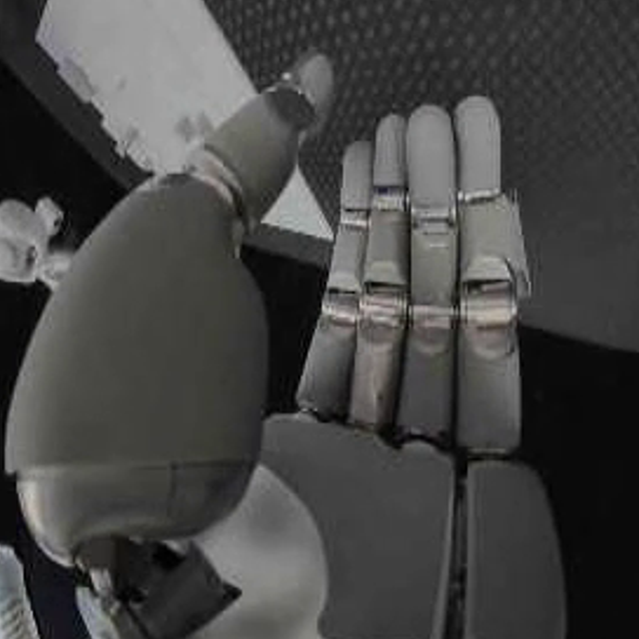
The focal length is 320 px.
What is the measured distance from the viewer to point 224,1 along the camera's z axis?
0.172m

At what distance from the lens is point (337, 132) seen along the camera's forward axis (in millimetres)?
246

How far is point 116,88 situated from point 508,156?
44.9 centimetres

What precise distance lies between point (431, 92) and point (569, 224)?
14.0cm

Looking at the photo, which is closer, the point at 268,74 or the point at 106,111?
the point at 268,74

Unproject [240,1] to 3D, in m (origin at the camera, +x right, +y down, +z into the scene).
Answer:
(-0.052, -0.175, 0.168)

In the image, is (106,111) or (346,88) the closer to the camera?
(346,88)

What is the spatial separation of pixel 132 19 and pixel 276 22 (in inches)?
6.50

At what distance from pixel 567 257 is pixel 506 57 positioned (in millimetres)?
166

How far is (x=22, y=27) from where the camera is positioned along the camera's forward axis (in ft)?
0.891

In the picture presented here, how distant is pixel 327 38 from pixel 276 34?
0.134 ft

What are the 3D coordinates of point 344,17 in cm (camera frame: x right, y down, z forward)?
(1.9, -14.4, 15.6)

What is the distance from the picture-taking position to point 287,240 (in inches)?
18.39

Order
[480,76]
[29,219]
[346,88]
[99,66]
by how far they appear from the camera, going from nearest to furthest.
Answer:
[480,76] → [346,88] → [99,66] → [29,219]

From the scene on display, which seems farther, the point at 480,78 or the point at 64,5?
the point at 64,5

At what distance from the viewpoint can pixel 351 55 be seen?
0.178 m

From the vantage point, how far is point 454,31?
0.444 feet

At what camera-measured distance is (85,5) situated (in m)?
0.205

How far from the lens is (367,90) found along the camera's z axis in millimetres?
196

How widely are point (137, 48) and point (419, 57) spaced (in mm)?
282

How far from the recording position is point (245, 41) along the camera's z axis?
7.84 inches

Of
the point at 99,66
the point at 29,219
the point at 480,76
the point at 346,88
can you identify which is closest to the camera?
the point at 480,76

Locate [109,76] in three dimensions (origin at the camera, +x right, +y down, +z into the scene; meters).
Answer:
(-0.271, -0.242, 0.299)
